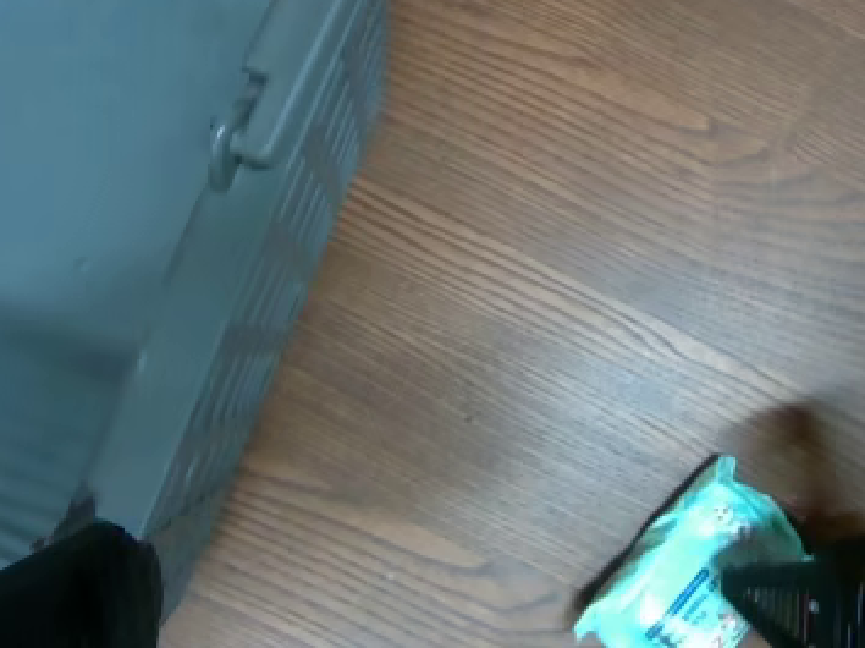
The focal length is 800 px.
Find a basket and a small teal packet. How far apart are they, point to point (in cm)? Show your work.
Basket: pixel (64, 33), depth ~ 44.0 cm
Small teal packet: pixel (660, 617), depth ~ 41.7 cm
Difference in the image plane ~ 45.6 cm
Depth difference = 44.0 - 41.7 = 2.3 cm
Distance = sqrt(difference in the image plane**2 + depth difference**2) = sqrt(45.6**2 + 2.3**2) = 45.7 cm
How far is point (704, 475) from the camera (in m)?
0.438
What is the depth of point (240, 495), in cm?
43.2
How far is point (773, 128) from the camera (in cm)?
47.3
